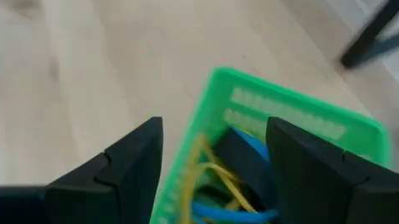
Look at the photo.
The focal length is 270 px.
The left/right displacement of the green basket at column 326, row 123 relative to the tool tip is 7.7 cm to the right.
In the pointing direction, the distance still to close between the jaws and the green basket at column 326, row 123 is 6.2 cm.
